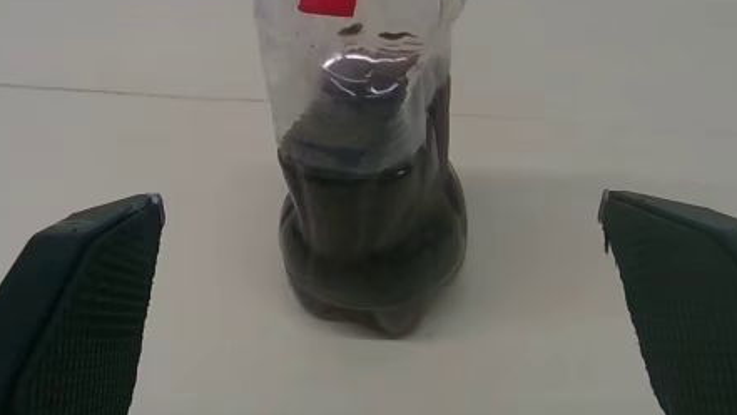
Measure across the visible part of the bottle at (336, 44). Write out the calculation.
True size ≈ 4.7 cm
Opposite edges: (261, 44), (450, 44)
Size in the image = 450 - 261 = 189 px
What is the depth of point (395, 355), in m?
0.200
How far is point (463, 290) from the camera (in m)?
0.217
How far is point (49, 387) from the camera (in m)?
0.063
